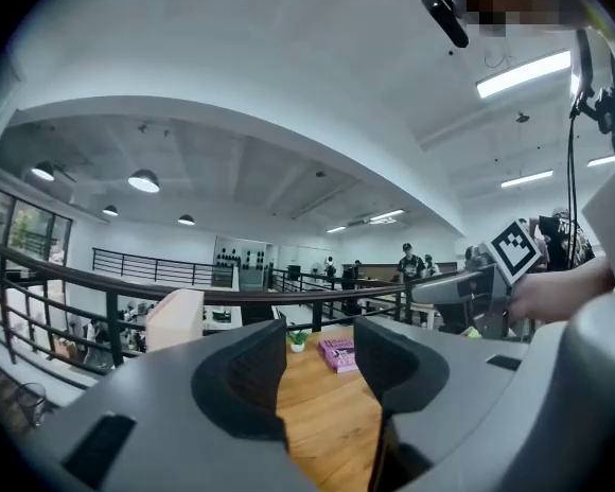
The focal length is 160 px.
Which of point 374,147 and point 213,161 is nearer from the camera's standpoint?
point 374,147

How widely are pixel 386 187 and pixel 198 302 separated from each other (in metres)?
1.924

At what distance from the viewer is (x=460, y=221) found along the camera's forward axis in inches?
121.08

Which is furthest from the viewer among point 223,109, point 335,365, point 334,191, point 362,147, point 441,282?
point 334,191

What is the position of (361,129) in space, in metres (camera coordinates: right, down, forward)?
(0.551, -1.225, 1.404)

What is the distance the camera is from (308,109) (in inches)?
43.42

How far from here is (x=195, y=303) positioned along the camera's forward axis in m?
0.265

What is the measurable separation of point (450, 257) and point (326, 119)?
16.594 feet

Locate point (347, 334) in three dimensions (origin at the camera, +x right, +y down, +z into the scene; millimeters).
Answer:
(239, 548, 901)

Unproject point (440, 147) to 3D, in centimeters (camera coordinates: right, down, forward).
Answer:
(252.5, -187.8, 218.8)

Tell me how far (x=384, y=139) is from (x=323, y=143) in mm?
1053

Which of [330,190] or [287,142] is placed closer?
[287,142]

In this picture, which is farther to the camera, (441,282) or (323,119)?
(323,119)

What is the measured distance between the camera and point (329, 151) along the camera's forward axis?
119.9 centimetres

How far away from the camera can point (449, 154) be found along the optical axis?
2.261 m

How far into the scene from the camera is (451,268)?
368.0 cm

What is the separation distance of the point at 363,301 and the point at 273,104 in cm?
276.0

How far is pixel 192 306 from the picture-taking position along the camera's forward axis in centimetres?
24.7

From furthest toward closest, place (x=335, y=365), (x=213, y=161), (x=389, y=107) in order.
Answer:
1. (x=213, y=161)
2. (x=389, y=107)
3. (x=335, y=365)

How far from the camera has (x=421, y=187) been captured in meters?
1.947

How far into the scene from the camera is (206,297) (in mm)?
766

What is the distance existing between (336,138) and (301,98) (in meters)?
0.482

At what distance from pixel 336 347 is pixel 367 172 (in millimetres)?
1483
